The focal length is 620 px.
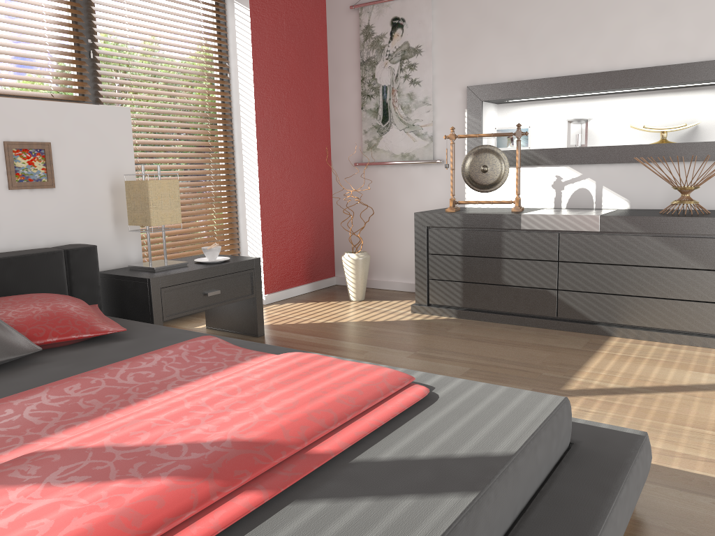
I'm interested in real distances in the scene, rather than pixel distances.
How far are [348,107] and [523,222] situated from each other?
1764 mm

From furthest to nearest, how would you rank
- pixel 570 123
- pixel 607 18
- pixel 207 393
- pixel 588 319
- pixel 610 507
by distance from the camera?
pixel 570 123
pixel 607 18
pixel 588 319
pixel 207 393
pixel 610 507

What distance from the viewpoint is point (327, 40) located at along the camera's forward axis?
449cm

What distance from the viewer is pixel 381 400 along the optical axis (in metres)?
1.44

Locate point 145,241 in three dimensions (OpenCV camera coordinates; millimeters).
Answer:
(-1205, -149, 3520)

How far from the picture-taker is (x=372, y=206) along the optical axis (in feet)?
14.7

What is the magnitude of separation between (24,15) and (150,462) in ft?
8.66

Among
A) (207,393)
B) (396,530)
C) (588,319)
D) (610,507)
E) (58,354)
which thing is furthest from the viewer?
(588,319)

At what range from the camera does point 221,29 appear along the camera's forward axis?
154 inches

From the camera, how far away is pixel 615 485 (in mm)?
1311

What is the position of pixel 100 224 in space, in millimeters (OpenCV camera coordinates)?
(-1231, -209, 2963)

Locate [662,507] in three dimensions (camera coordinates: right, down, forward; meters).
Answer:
(0.77, 0.60, 1.56)

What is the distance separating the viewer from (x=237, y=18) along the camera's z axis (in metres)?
3.89

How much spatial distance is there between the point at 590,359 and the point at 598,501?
161 cm

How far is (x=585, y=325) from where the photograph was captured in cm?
318

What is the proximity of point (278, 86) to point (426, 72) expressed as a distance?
980 millimetres

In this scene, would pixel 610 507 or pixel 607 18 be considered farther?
pixel 607 18

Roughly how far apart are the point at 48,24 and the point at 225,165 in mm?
1287

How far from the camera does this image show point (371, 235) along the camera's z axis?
4.52 metres

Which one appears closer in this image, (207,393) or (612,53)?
(207,393)

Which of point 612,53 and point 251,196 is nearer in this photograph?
point 612,53

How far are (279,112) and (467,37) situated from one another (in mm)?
1299

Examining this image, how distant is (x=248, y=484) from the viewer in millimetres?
1069
